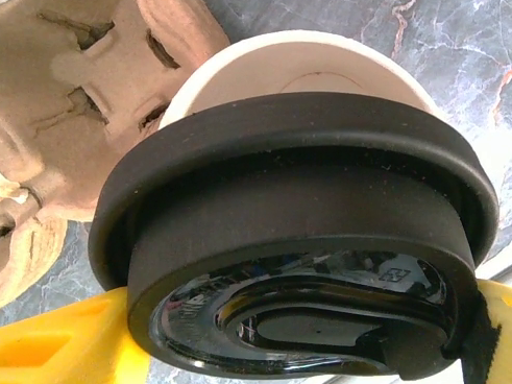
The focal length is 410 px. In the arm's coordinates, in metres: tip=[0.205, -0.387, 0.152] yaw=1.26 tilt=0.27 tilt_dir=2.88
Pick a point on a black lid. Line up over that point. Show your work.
Black lid: at (298, 244)
Going straight down, the gripper lands at: (307, 304)
Offset right in the image ≈ -0.001 m
Offset up in the image ≈ 0.025 m
Image right, in the arm's axes = (cos(yaw), sin(yaw)) = (cos(1.26), sin(1.26)) = (0.306, 0.952)
Image up, in the arm's axes = (-sin(yaw), cos(yaw)) = (-0.952, 0.306)
Move = offset right · image right + offset up · image up = -0.001 · (0.306, 0.952) + 0.025 · (-0.952, 0.306) = (-0.024, 0.007) m
New position = tip + move = (0.205, -0.387) + (-0.024, 0.007) = (0.181, -0.380) m
Length of the move = √((-0.024)² + 0.007²) = 0.025 m
Lined up before moving (within 0.02 m)? 0.025 ≥ 0.02, so no
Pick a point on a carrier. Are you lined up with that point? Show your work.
Carrier: at (56, 100)
Going straight down, the gripper lands at: (307, 304)
Offset right in the image ≈ -0.119 m
Offset up in the image ≈ 0.044 m
Image right, in the arm's axes = (cos(yaw), sin(yaw)) = (cos(1.26), sin(1.26)) = (0.306, 0.952)
Image up, in the arm's axes = (-sin(yaw), cos(yaw)) = (-0.952, 0.306)
Move = offset right · image right + offset up · image up = -0.119 · (0.306, 0.952) + 0.044 · (-0.952, 0.306) = (-0.078, -0.100) m
New position = tip + move = (0.205, -0.387) + (-0.078, -0.100) = (0.127, -0.487) m
Length of the move = √((-0.078)² + (-0.100)²) = 0.127 m
Lined up (within 0.02 m)? 0.127 ≥ 0.02, so no
